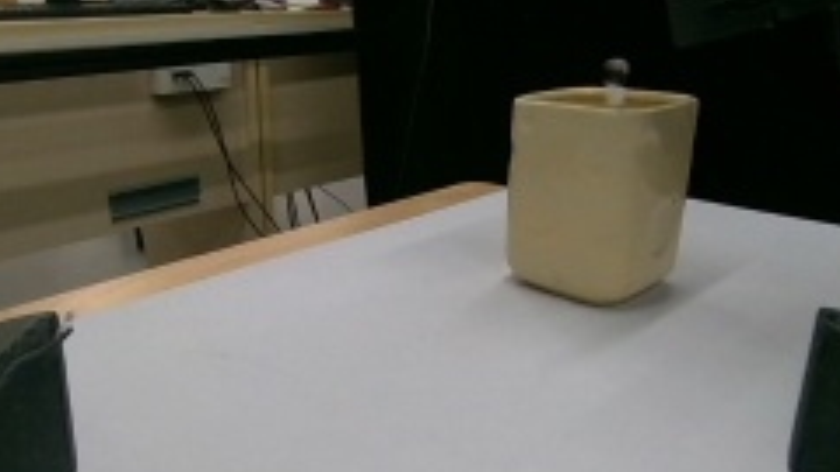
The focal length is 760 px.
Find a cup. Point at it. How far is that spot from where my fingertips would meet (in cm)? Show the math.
Where the fingertips would meet: at (412, 344), depth ≈ 11.4 cm
Cup: at (600, 138), depth ≈ 38.9 cm
Forward = object depth − fingertip depth = 38.9 − 11.4 = 27.5 cm
Right of the fingertips ≈ 12.0 cm
Down from the fingertips ≈ -8.7 cm
Straight-line distance = √(forward² + right² + down²) = √(27.5² + 12.0² + (-8.7)²) = 31.2 cm
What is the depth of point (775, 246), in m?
0.51
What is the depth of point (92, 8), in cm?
160.8
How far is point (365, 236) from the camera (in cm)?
55.3
